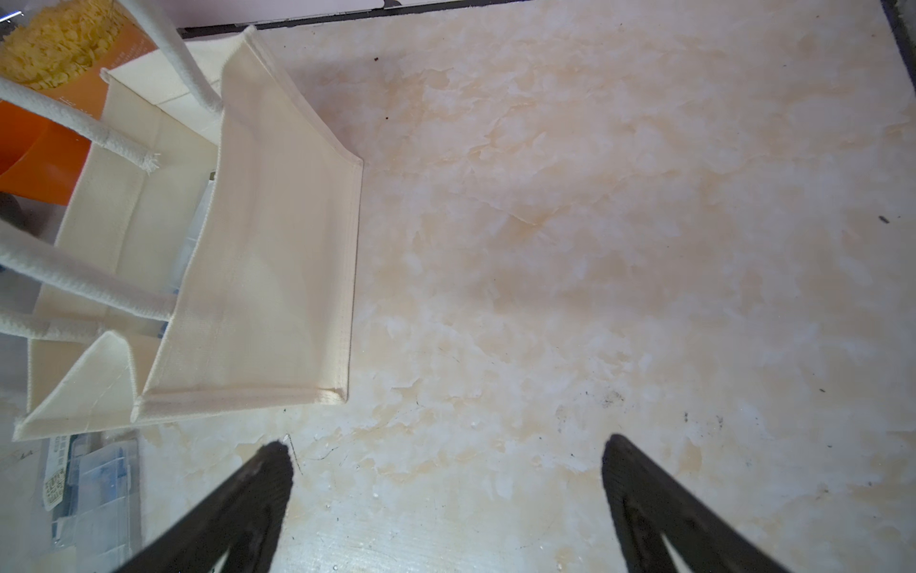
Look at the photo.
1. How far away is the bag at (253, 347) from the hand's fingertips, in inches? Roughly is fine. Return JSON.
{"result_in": 7}
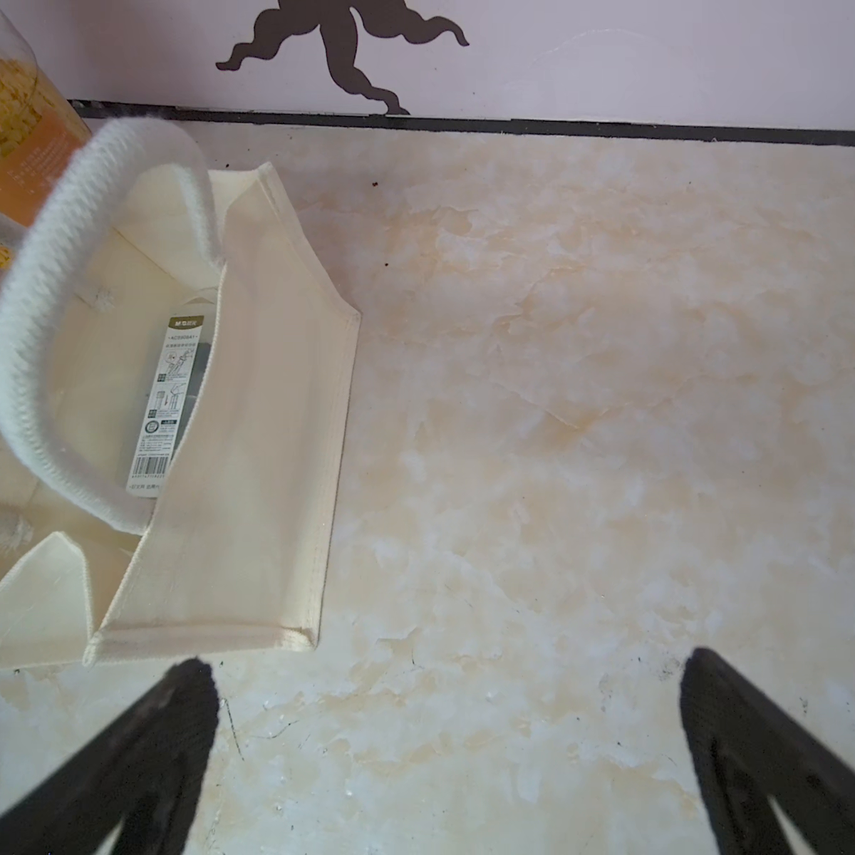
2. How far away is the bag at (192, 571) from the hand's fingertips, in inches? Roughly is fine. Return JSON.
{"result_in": 7}
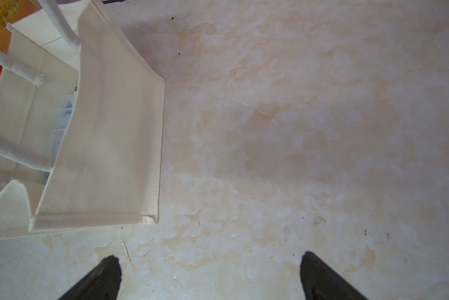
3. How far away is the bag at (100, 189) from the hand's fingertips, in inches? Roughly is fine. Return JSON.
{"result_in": 7}
